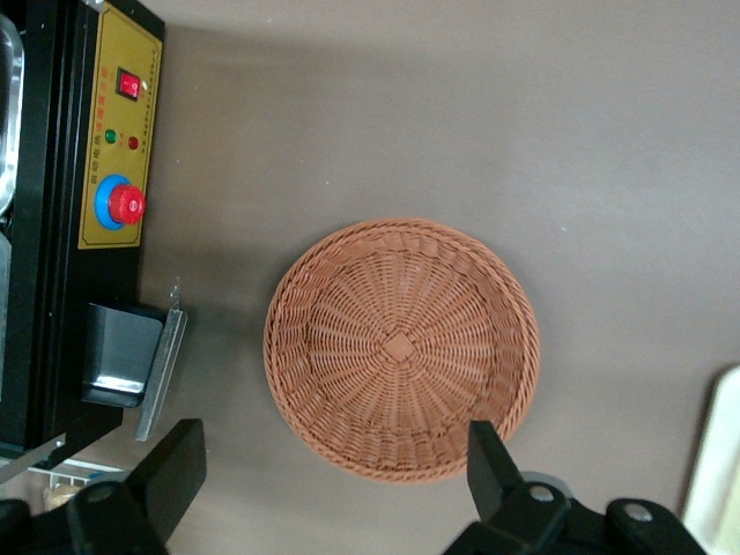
> In gripper-forward terms, how far away is the reddish-brown wicker basket at x=401, y=340 from the tips?
Options: 13.5 inches | 23.6 inches | 41.3 inches | 7.8 inches
13.5 inches
> I'm aiming for the reddish-brown wicker basket at x=401, y=340: left or right from here?
Options: left | right
right
